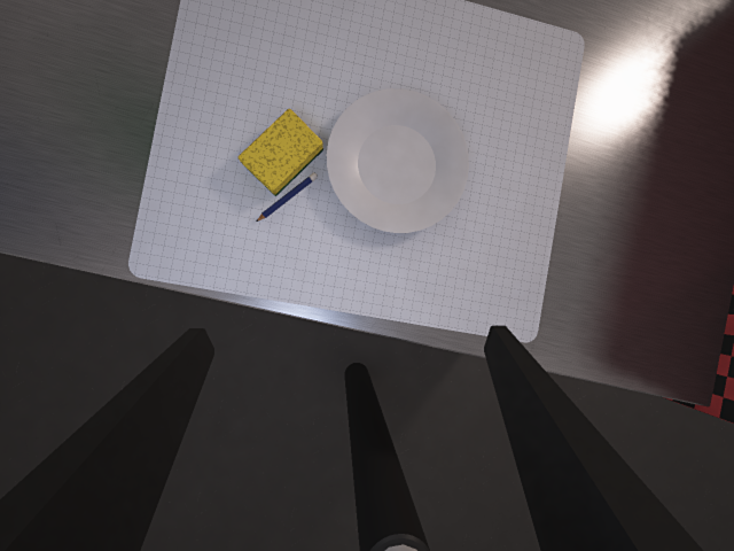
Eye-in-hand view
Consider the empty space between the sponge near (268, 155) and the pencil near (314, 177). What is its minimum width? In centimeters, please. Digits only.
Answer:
0.6
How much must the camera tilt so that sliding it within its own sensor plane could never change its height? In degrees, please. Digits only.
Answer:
6
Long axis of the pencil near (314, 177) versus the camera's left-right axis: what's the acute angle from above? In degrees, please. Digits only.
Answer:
40
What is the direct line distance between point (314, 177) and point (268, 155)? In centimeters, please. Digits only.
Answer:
5.7
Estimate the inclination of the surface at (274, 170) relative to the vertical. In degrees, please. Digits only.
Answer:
90
